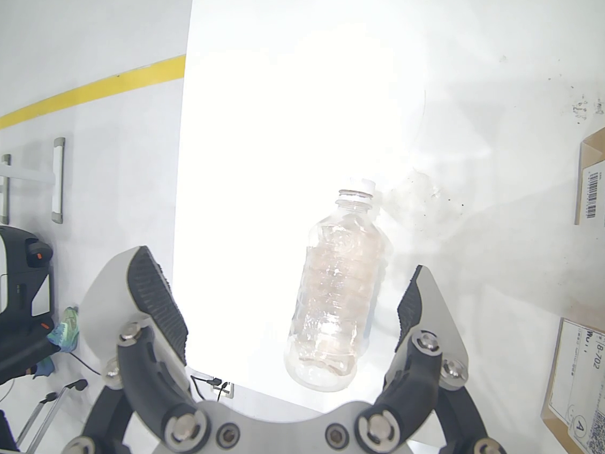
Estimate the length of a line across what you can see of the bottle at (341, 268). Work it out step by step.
Real size ≈ 18.0 cm
Edges: (317, 389), (360, 180)
Apparent size = √((360 − 317)² + (389 − 180)²) = 213 px
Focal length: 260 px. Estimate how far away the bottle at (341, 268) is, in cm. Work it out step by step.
Distance = focal length × real size ÷ apparent size = 260 × 18.0 ÷ 213 = 22.0 cm
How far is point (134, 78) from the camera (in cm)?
116.6
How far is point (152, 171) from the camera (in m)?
1.136
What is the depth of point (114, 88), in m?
1.214
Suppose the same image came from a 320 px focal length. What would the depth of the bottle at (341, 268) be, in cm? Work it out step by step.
Distance = focal length × real size ÷ apparent size = 320 × 18.0 ÷ 213 = 27.0 cm
